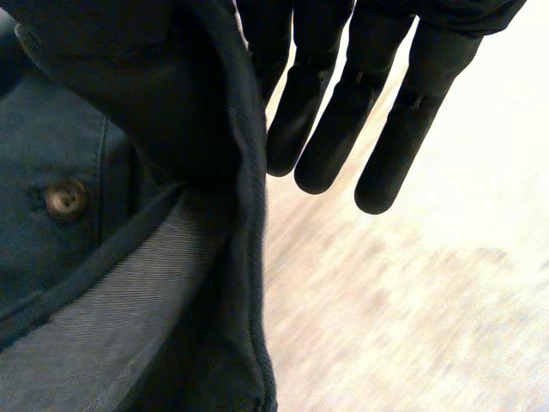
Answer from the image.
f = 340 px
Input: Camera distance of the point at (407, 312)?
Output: Approximately 545 millimeters.
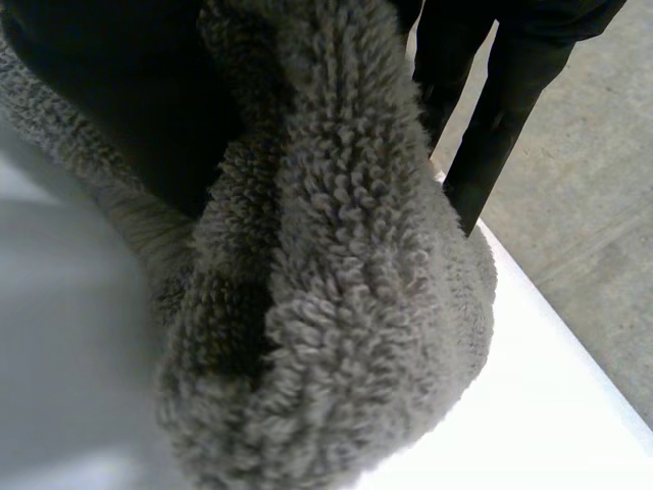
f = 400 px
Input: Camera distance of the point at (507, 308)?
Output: Approximately 387 millimeters.
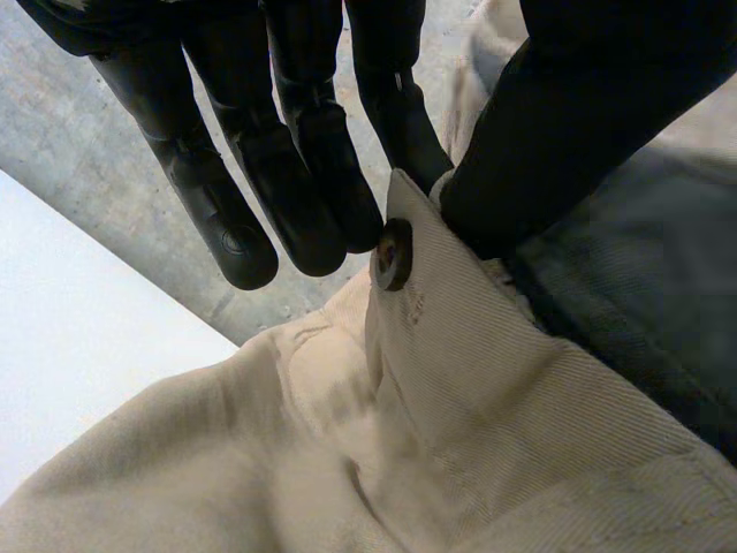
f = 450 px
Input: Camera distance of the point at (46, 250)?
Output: Approximately 363 millimeters.
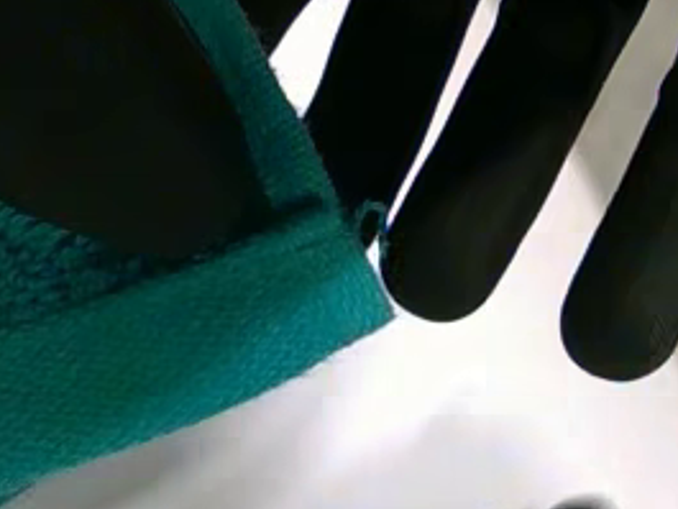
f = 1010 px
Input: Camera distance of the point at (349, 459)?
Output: Approximately 270 millimeters.
